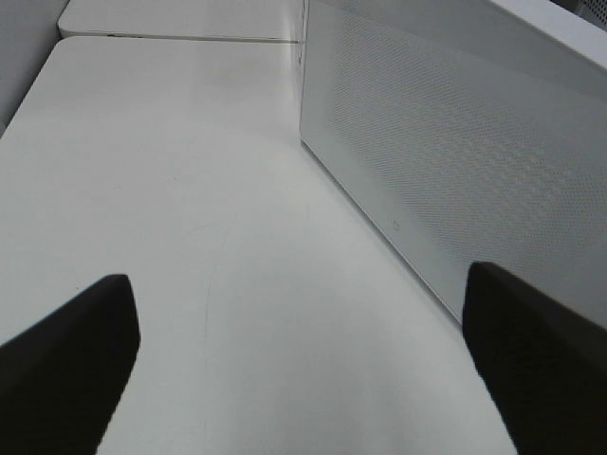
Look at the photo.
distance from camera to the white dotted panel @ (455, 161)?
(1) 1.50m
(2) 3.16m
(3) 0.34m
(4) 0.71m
3
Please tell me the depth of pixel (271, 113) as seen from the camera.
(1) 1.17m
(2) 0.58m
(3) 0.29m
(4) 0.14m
2
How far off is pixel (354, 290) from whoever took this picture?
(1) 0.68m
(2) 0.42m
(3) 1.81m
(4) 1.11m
2
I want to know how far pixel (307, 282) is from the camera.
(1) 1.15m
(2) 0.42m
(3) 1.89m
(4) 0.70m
2
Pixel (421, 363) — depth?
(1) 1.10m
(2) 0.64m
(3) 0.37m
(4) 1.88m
3
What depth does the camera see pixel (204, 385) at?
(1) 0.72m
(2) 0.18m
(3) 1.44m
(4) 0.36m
4
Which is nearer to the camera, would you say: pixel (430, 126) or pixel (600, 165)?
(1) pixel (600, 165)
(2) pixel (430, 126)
1
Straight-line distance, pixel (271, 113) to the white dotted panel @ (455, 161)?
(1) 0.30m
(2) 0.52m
1
